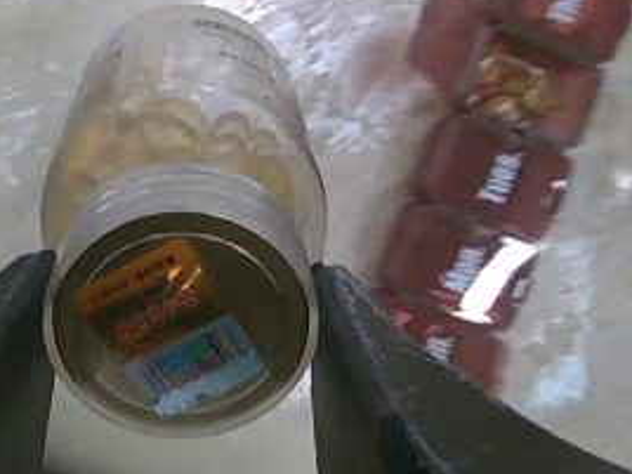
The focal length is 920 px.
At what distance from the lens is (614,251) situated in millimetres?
307

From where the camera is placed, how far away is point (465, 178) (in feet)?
0.890

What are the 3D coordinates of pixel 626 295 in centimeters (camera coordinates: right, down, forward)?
(9.9, 1.8, 30.9)

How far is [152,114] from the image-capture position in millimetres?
150

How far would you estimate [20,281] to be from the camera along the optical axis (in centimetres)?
12.3

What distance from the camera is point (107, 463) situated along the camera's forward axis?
28.5 centimetres

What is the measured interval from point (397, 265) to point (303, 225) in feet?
0.399

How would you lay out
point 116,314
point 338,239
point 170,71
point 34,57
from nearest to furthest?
point 116,314
point 170,71
point 34,57
point 338,239

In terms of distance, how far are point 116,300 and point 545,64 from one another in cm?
18.5

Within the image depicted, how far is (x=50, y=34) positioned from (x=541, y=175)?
0.500 feet

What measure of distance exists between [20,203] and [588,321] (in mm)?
183

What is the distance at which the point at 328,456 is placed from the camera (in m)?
0.125

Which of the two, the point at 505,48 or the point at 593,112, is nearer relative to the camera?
the point at 505,48

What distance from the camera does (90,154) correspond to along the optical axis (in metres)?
0.148

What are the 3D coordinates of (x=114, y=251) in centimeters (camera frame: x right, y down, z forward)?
(-2.8, 0.2, 12.5)

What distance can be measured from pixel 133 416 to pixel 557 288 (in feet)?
0.648

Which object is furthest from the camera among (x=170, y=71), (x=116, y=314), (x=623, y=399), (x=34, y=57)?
(x=623, y=399)

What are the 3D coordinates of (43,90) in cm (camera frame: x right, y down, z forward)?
(-8.3, -4.4, 27.0)

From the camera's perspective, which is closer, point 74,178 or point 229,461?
point 74,178

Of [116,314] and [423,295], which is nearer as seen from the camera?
[116,314]

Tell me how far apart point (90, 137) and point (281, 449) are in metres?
0.167

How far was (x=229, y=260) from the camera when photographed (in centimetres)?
12.8

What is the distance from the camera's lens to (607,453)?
31.4cm
